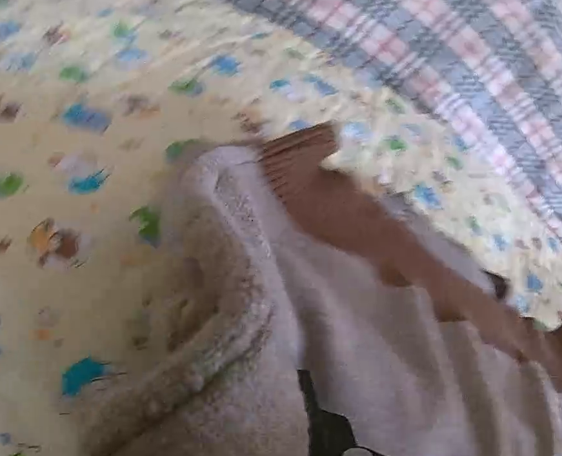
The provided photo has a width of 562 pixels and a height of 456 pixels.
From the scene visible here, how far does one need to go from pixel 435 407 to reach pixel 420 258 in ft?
0.461

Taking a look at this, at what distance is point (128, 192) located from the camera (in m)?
0.207

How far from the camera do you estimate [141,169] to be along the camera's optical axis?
0.736 feet

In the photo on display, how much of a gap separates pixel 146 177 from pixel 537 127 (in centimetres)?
51.5

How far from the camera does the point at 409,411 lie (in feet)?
0.579

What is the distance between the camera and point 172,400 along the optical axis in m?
0.068

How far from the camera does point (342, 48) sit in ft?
1.639

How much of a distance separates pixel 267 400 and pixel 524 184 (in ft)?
1.938

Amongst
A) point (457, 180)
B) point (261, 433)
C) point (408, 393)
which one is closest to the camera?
point (261, 433)

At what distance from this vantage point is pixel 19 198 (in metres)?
0.169

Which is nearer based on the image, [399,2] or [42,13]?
[42,13]

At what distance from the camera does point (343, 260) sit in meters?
0.246

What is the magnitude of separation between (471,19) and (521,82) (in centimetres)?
10.4

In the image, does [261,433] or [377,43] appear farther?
[377,43]

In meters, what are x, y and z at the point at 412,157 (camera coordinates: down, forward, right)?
(-0.080, 0.420, 0.144)

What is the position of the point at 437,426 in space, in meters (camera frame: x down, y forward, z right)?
(0.100, 0.176, 0.082)

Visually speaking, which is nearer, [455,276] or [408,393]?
[408,393]

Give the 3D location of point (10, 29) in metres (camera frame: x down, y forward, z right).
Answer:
(-0.186, 0.263, -0.235)

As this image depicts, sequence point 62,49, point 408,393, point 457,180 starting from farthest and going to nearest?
point 457,180
point 62,49
point 408,393

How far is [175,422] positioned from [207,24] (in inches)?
16.67

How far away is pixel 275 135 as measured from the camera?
31.8 centimetres

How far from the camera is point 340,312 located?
0.206 meters

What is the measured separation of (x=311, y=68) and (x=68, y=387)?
15.88 inches
